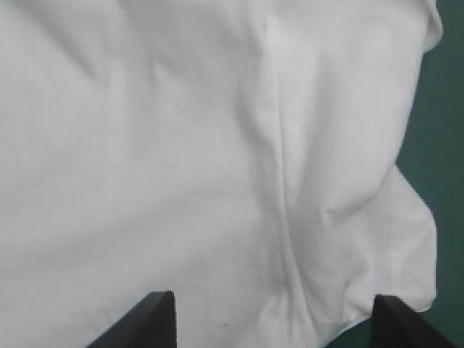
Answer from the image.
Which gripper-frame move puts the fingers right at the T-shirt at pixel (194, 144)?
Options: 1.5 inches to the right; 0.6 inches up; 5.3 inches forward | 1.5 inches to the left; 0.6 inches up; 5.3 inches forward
1.5 inches to the left; 0.6 inches up; 5.3 inches forward
